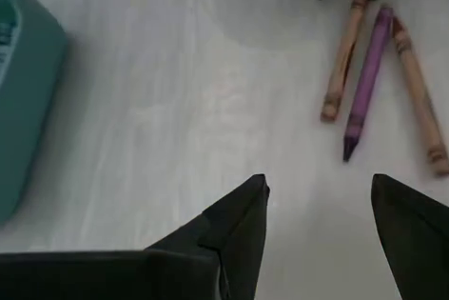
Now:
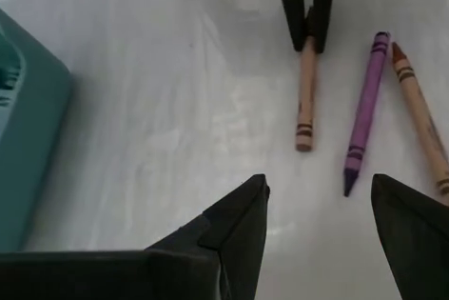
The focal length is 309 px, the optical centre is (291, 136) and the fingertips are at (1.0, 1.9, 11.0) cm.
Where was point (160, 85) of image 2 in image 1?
[157, 48]
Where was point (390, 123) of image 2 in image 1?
[388, 93]
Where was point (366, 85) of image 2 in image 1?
[368, 57]
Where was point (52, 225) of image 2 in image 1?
[50, 183]
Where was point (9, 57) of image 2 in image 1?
[2, 12]
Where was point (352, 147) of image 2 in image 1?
[353, 115]
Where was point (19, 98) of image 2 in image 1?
[16, 53]
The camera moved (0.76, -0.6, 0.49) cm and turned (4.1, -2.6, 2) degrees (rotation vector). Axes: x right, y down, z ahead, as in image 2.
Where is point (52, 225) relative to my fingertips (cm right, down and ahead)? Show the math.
In image 1: (50, 183)
Lens distortion: small
With the camera's turn undone = (50, 183) rotated by (-4.1, 2.6, -2) degrees = (71, 212)
Disparity in x = 71 - 52 = 19 px
Pixels from centre = 71 - 291 = -220 px
Depth = (focal length × move right - pixels from centre × move ahead) / disparity = (309 × 0.76 - (-220) × 0.49) / 19 = (234.84 - (-107.8)) / 19 = 342.64 / 19 = 18.0 cm
Right of the camera ≈ -14.1 cm
Down from the camera ≈ 5.3 cm
Offset = (right, down, depth) - fingertips = (-14.1, 5.3, 18.0) - (1.0, 1.9, 11.0) = (-15.1, 3.4, 7.0) cm
Would the fingertips close on that exact spot? no
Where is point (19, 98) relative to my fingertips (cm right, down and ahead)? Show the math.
In image 1: (16, 53)
Lens distortion: small
With the camera's turn undone = (16, 53) rotated by (-4.1, 2.6, -2) degrees = (42, 88)
Disparity in x = 42 - 19 = 23 px
Pixels from centre = 42 - 291 = -249 px
Depth = (focal length × move right - pixels from centre × move ahead) / disparity = (309 × 0.76 - (-249) × 0.49) / 23 = (234.84 - (-122.01)) / 23 = 356.85 / 23 = 15.5 cm
Right of the camera ≈ -13.8 cm
Down from the camera ≈ -1.9 cm
Offset = (right, down, depth) - fingertips = (-13.8, -1.9, 15.5) - (1.0, 1.9, 11.0) = (-14.8, -3.8, 4.5) cm
Would the fingertips close on that exact spot? no
